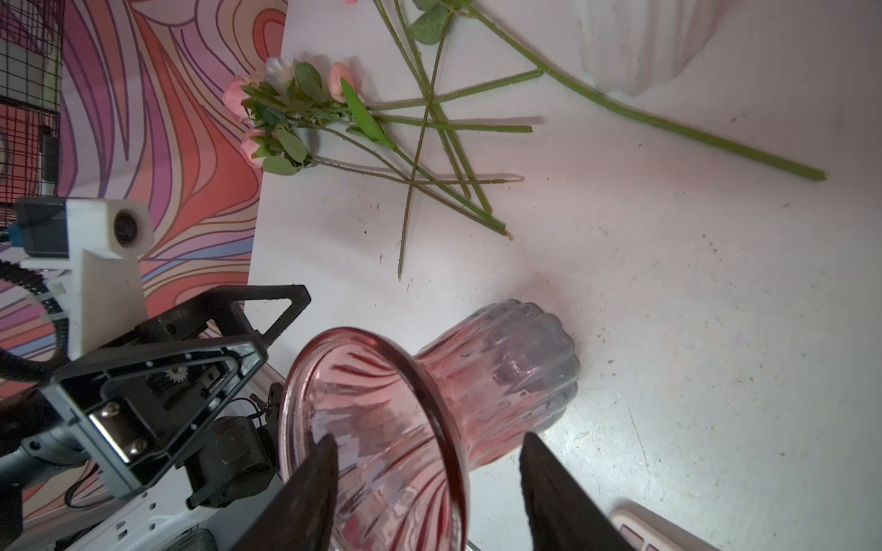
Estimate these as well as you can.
Someone says the white vase near x=641, y=37 is farther from the camera than the pink flower near x=338, y=71. Are they right? No.
For the white vase near x=641, y=37 and the pink flower near x=338, y=71 to be equally far from the camera by moving only the pink flower near x=338, y=71, should the pink flower near x=338, y=71 go away from the camera or toward the camera? Toward the camera.
